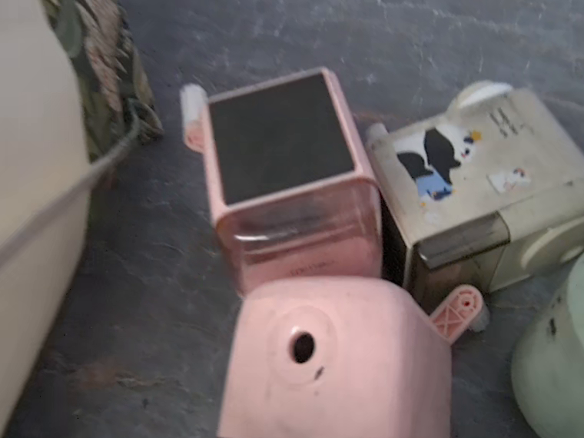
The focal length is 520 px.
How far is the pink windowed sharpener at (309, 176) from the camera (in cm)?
16.5
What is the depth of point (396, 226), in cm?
18.9
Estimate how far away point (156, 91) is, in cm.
29.7
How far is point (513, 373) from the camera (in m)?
0.192
